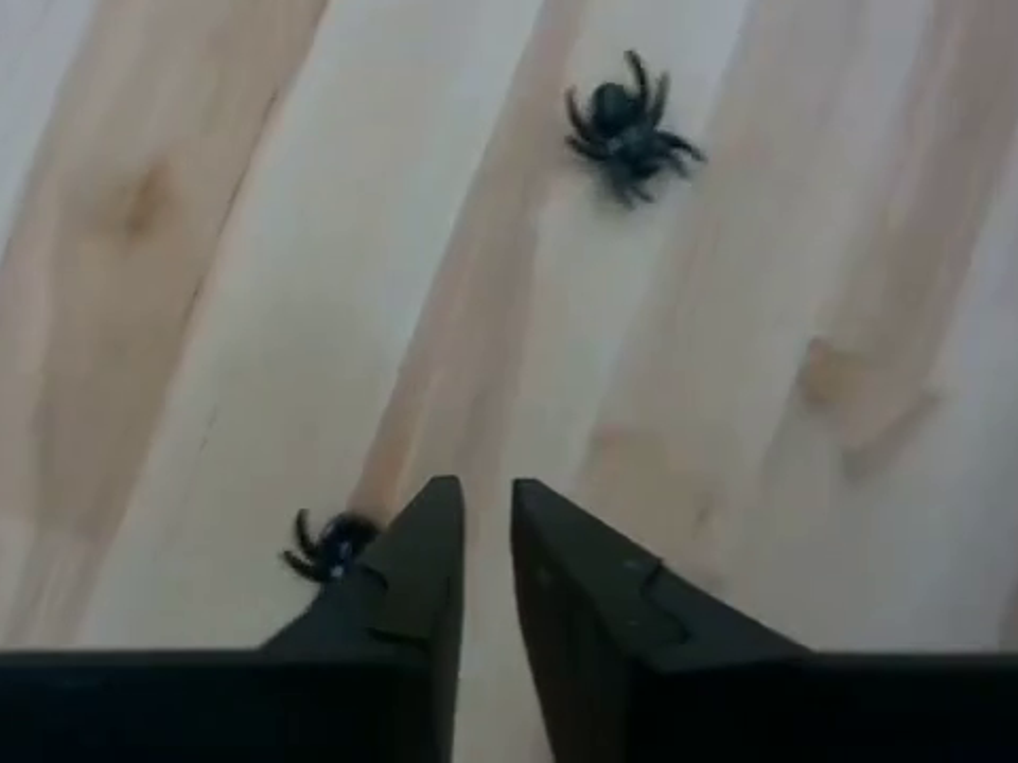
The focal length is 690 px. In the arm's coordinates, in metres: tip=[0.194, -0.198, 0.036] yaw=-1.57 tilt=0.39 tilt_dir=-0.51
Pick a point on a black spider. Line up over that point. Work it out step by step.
Black spider: pixel (327, 552)
Where the gripper would land: (434, 472)
Gap right in the image ≈ -0.023 m
Gap up in the image ≈ -0.017 m
Image right, in the arm's axes = (cos(yaw), sin(yaw)) = (cos(-1.57), sin(-1.57)) = (0.001, -1.000)
Image up, in the arm's axes = (-sin(yaw), cos(yaw)) = (1.000, 0.001)
Move = gap right × image right + gap up × image up = -0.023 × (0.001, -1.000) + (-0.017) × (1.000, 0.001) = (-0.017, 0.023) m
Goal = tip + move = (0.194, -0.198) + (-0.017, 0.023) = (0.177, -0.175) m
Distance to move = √((-0.017)² + 0.023²) = 0.029 m
Lined up to begin with (within 0.02 m)? 0.029 ≥ 0.02, so no
